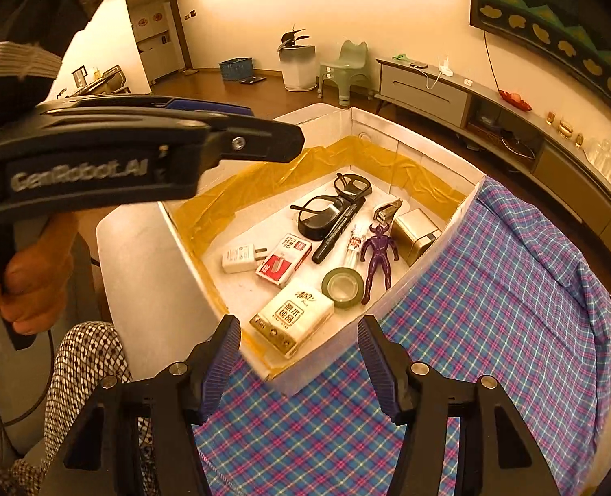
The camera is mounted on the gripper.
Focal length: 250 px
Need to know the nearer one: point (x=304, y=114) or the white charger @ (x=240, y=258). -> the white charger @ (x=240, y=258)
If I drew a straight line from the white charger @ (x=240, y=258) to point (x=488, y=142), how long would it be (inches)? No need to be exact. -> 59 inches
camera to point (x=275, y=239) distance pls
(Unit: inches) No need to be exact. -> 13 inches
